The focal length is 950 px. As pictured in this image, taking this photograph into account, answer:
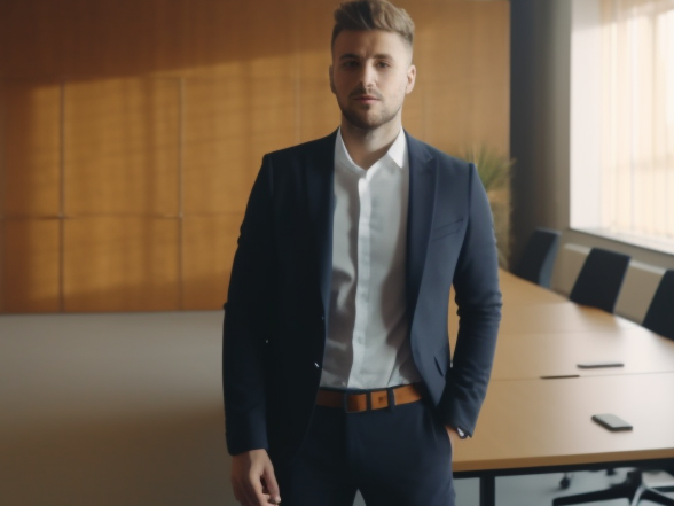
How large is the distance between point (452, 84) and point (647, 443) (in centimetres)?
747

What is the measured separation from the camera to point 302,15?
947 centimetres

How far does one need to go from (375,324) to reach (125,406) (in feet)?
14.9

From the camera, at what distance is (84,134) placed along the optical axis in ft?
30.8

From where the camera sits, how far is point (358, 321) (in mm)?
1948

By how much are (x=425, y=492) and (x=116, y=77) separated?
8062 millimetres

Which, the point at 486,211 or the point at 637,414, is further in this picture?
the point at 637,414

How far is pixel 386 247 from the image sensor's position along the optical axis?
1.97 meters

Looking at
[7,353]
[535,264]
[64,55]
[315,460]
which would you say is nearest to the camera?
[315,460]

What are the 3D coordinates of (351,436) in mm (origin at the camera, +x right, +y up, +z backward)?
(31, -359, -1919)

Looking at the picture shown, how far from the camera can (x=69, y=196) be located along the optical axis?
9420 millimetres

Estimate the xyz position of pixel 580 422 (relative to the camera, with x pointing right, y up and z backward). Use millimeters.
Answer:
(743, -512, -2915)

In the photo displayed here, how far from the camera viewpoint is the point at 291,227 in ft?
6.37

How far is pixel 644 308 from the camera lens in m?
7.76

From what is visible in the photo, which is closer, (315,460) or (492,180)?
(315,460)

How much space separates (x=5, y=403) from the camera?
248 inches

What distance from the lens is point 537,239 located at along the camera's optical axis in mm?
6502

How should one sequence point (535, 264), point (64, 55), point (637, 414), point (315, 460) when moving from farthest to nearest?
point (64, 55), point (535, 264), point (637, 414), point (315, 460)

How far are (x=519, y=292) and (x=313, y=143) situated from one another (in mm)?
3700

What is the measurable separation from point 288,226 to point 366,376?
341mm

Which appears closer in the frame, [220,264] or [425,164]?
[425,164]

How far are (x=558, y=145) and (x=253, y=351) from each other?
8.25m

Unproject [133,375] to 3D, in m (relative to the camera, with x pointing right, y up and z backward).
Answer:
(-1.46, -0.87, -7.02)
